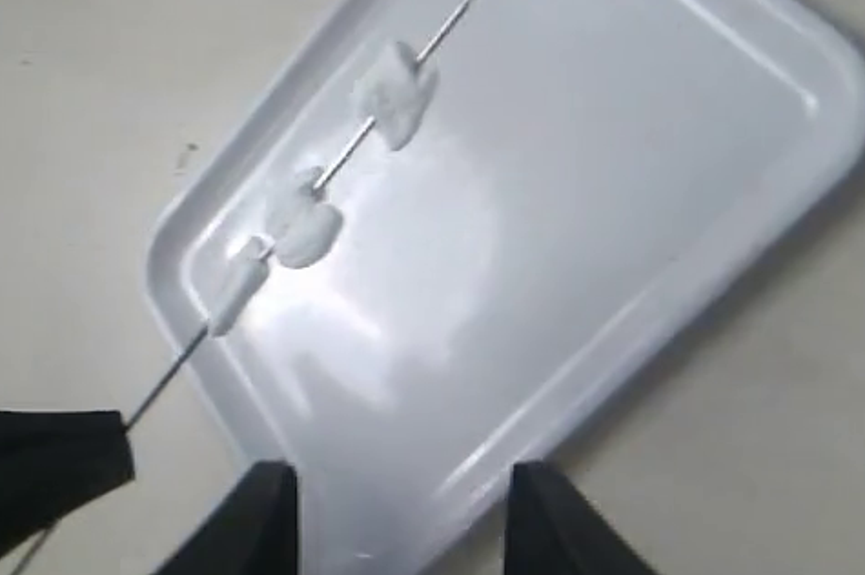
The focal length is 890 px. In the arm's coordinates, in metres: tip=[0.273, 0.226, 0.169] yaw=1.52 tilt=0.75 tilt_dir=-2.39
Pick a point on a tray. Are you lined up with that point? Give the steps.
Tray: pixel (643, 111)
Where the gripper would land if lowered vertically: (731, 468)
Gap right in the image: about -0.025 m
Gap up in the image: about 0.115 m
Image right, in the arm's axes = (cos(yaw), sin(yaw)) = (cos(1.52), sin(1.52)) = (0.051, 0.999)
Image up, in the arm's axes = (-sin(yaw), cos(yaw)) = (-0.999, 0.051)
Move = gap right * image right + gap up * image up = -0.025 * (0.051, 0.999) + 0.115 * (-0.999, 0.051) = (-0.116, -0.019) m
Target = tip + move = (0.273, 0.226) + (-0.116, -0.019) = (0.157, 0.207) m
Distance to move = sqrt((-0.116)^2 + (-0.019)^2) = 0.118 m
Lined up (within 0.02 m)? 0.118 >= 0.02, so no
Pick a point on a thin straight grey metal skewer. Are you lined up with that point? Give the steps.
Thin straight grey metal skewer: pixel (457, 15)
Where the gripper would land if lowered vertically: (731, 468)
Gap right in the image: about -0.096 m
Gap up in the image: about 0.165 m
Image right, in the arm's axes = (cos(yaw), sin(yaw)) = (cos(1.52), sin(1.52)) = (0.051, 0.999)
Image up, in the arm's axes = (-sin(yaw), cos(yaw)) = (-0.999, 0.051)
Move = gap right * image right + gap up * image up = -0.096 * (0.051, 0.999) + 0.165 * (-0.999, 0.051) = (-0.170, -0.087) m
Target = tip + move = (0.273, 0.226) + (-0.170, -0.087) = (0.103, 0.139) m
Distance to move = sqrt((-0.170)^2 + (-0.087)^2) = 0.191 m
Lined up (within 0.02 m)? 0.191 >= 0.02, so no
